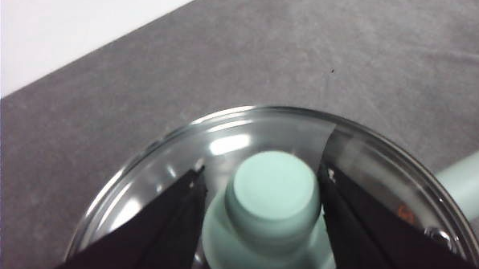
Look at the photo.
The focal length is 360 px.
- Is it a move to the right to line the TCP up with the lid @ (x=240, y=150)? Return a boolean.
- false
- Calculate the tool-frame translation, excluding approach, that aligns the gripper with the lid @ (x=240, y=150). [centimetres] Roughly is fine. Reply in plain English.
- To center the lid @ (x=240, y=150) on the tool axis, the gripper moves 1 centimetre left and 3 centimetres down.
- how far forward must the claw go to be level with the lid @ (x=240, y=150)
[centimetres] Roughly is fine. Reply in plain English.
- The lid @ (x=240, y=150) lies ahead of the gripper tips, along the gripper axis, by 7 centimetres.
